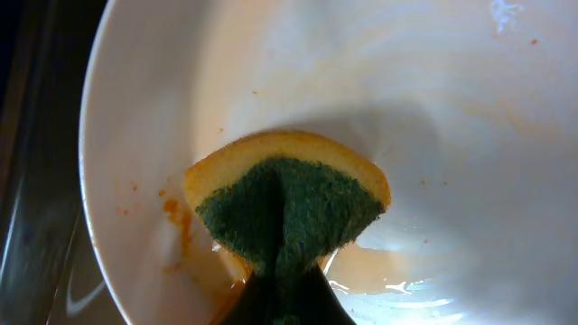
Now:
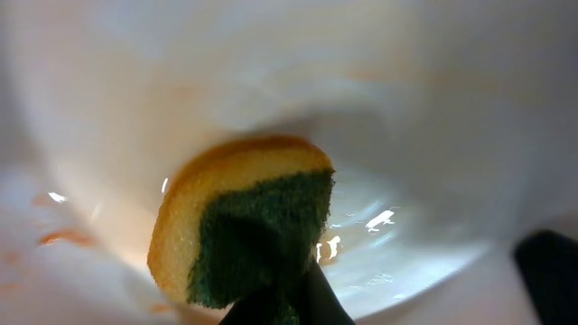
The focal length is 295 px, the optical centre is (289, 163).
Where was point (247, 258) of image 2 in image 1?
moved
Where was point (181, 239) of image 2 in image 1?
moved
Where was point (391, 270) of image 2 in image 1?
out of view
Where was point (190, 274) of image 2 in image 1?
moved
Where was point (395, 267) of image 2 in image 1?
out of view
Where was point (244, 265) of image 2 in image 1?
moved
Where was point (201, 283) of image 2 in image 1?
moved
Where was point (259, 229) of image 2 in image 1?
moved
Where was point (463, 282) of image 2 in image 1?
out of view
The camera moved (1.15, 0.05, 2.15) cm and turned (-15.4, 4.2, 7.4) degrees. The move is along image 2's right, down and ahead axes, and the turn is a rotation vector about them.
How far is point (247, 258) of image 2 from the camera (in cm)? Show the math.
In image 1: it moved, so can't triangulate
Estimated depth ≈ 8.0 cm
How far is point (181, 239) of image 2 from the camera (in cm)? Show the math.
In image 1: it moved, so can't triangulate
Estimated depth ≈ 8.1 cm
